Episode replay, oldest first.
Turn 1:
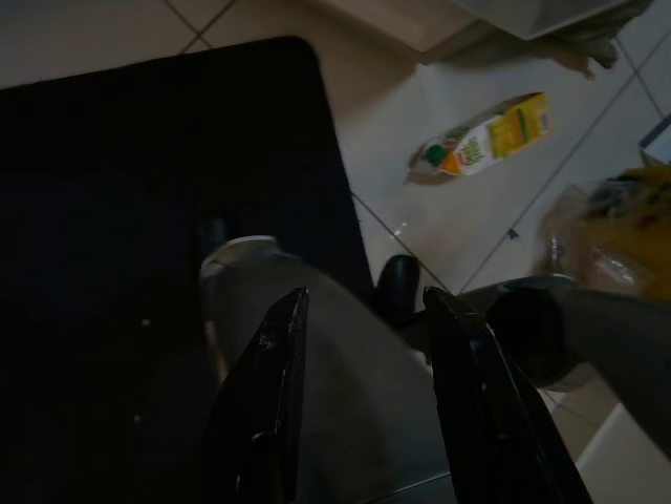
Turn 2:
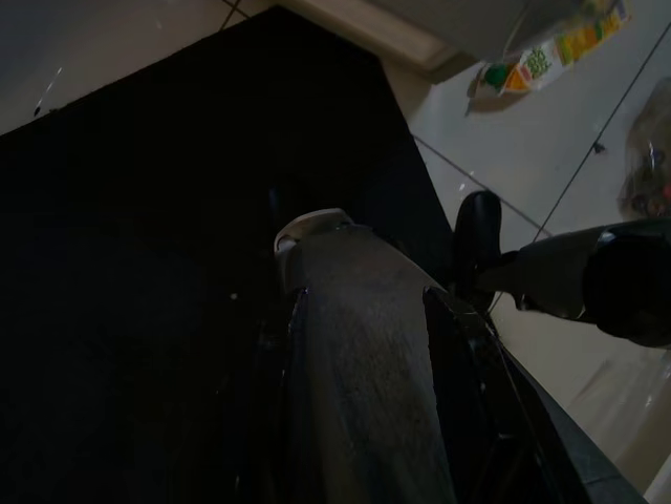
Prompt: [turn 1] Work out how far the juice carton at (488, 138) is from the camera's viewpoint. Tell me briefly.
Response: 25.5 inches or so.

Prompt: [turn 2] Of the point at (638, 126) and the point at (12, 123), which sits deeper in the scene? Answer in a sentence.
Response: The point at (638, 126) is more distant.

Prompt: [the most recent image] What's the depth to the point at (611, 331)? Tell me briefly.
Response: Roughly 13.0 inches.

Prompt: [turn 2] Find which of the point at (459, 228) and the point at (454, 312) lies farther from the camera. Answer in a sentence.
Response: The point at (459, 228), it's more distant.

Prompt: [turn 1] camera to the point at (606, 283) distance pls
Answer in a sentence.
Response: I'd estimate 29.4 inches.

